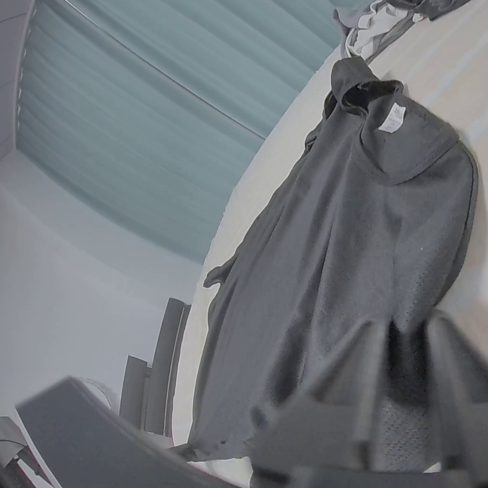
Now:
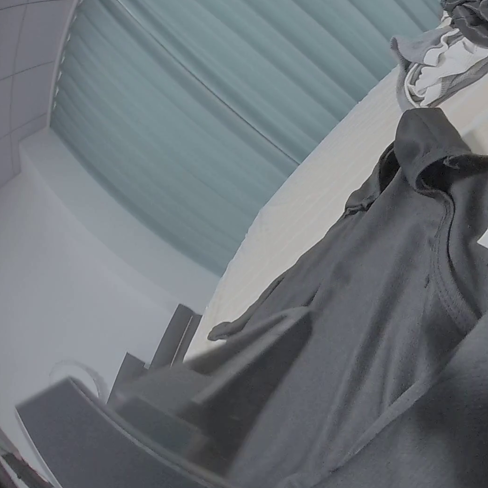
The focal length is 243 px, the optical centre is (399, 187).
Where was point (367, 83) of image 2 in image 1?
[323, 53]
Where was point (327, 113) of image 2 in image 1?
[288, 87]
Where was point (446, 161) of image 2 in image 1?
[359, 85]
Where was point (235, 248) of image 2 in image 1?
[216, 233]
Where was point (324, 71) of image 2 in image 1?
[281, 47]
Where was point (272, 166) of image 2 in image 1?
[242, 147]
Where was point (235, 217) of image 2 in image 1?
[211, 202]
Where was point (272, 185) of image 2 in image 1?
[244, 164]
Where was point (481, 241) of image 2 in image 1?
[380, 128]
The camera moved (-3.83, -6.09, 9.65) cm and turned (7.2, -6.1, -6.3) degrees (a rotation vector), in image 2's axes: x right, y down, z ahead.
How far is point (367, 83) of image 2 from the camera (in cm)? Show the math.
In image 1: (323, 53)
Lens distortion: too large to triangulate
Estimated depth ≈ 144.3 cm
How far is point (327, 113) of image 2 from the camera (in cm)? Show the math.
In image 1: (288, 87)
Lens distortion: too large to triangulate
Estimated depth ≈ 149.9 cm
